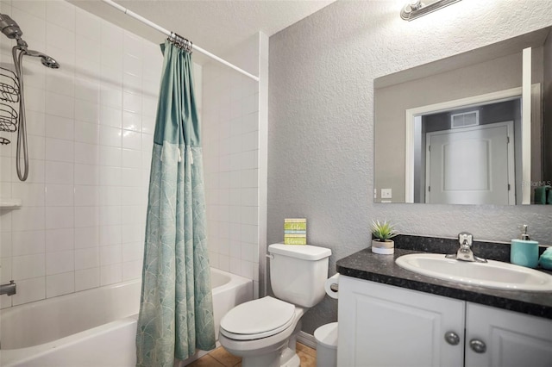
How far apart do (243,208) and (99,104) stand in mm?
1365

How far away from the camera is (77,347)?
44.6 inches

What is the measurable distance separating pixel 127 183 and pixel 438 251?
223 centimetres

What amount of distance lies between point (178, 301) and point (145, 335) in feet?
0.70

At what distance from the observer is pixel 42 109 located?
5.48 feet

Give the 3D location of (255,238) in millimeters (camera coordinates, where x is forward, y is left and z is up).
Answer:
(2062, 165, -446)

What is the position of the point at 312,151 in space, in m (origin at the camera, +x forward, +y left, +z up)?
(1.86, -0.27, 0.24)

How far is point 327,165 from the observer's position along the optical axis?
5.80ft

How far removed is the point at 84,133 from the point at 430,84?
2310 mm

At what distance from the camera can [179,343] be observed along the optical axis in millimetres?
1392

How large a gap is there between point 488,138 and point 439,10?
74 centimetres

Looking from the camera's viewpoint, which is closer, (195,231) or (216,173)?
(195,231)

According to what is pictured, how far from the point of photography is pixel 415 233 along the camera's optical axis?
141cm

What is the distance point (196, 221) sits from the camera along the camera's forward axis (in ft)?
5.06

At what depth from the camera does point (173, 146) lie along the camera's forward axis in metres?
1.44

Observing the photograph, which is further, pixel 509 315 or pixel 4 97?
pixel 4 97

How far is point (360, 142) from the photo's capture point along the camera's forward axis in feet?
5.32

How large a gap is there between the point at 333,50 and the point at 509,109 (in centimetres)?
108

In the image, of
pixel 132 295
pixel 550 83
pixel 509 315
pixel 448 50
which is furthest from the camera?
pixel 132 295

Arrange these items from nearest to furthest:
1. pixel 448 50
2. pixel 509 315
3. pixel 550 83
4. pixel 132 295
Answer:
pixel 509 315 → pixel 550 83 → pixel 448 50 → pixel 132 295

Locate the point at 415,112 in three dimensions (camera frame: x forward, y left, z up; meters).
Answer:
(1.46, -0.80, 0.41)

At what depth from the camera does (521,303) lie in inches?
28.6
